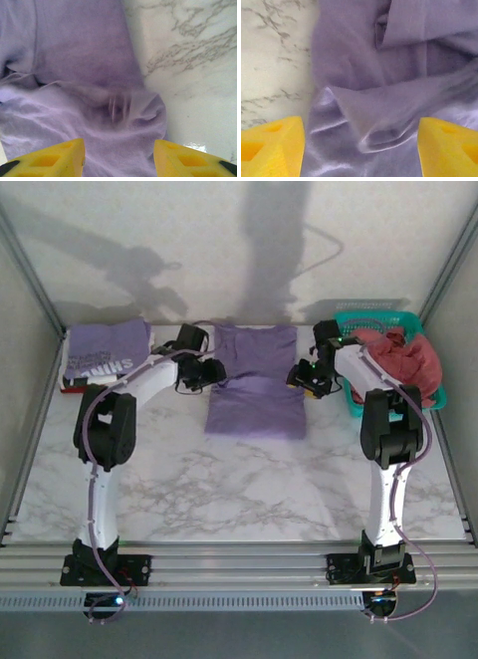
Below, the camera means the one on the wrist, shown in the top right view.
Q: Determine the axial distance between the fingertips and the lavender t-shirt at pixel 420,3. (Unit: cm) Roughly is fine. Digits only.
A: 8
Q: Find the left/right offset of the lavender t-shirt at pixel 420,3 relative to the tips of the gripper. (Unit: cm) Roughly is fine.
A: 4 to the right
